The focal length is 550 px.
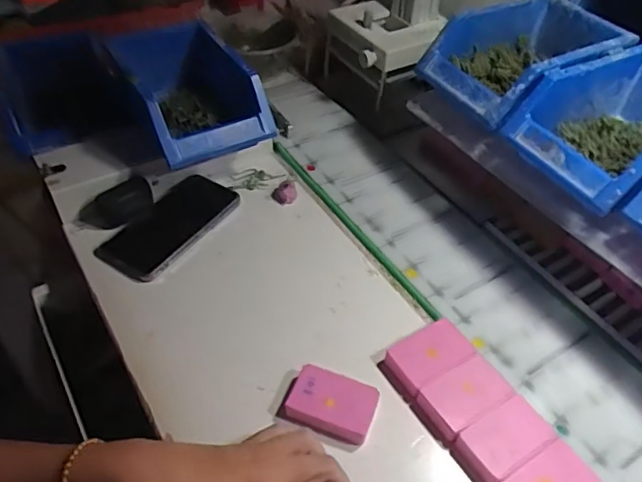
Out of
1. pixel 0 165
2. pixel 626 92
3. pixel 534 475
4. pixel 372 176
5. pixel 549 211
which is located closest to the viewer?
pixel 534 475

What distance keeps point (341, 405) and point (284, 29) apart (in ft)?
2.033

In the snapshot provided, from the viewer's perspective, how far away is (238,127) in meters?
0.568

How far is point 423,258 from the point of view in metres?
0.563

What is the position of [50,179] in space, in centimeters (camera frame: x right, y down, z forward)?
(-27.9, -6.3, 56.6)

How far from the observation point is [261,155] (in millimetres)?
676

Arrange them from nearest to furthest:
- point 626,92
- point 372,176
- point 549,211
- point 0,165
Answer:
1. point 549,211
2. point 626,92
3. point 372,176
4. point 0,165

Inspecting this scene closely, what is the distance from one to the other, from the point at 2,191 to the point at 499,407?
705 mm

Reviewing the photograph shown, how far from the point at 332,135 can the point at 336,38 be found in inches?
5.30

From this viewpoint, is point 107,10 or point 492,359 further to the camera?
point 107,10

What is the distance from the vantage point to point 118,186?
1.899 ft

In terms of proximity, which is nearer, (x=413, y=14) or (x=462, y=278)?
(x=462, y=278)

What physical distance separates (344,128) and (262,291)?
0.276 metres

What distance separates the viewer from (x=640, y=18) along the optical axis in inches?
27.96

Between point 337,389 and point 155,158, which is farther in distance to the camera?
point 155,158

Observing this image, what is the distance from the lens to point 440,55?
1.852 feet

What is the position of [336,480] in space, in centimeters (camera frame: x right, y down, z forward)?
(1.1, 16.4, 37.6)

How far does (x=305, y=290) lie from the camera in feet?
1.760

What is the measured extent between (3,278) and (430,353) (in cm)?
68.2

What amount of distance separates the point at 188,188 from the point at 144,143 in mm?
70

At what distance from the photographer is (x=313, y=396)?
438 millimetres

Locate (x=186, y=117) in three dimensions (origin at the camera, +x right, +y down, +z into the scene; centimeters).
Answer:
(-15.6, -14.2, 63.5)

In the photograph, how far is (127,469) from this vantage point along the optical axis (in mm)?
345
